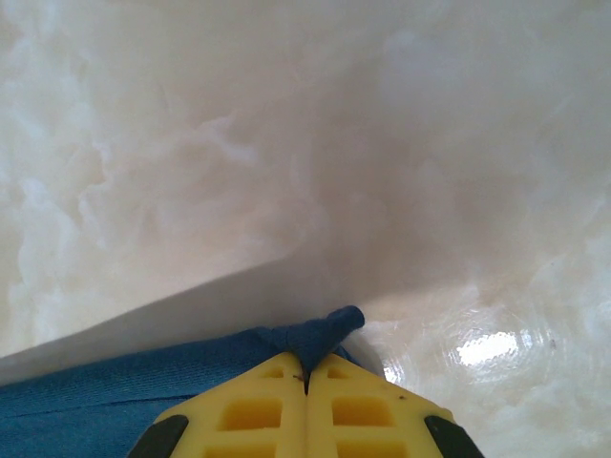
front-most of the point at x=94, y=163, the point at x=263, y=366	The point at x=263, y=366
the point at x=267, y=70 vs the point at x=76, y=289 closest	The point at x=267, y=70
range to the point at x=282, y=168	101 millimetres
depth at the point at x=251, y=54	95 millimetres
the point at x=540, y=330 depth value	103 millimetres
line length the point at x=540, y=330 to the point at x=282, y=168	85 millimetres
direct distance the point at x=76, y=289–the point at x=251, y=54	92 millimetres
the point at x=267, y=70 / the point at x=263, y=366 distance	72 millimetres
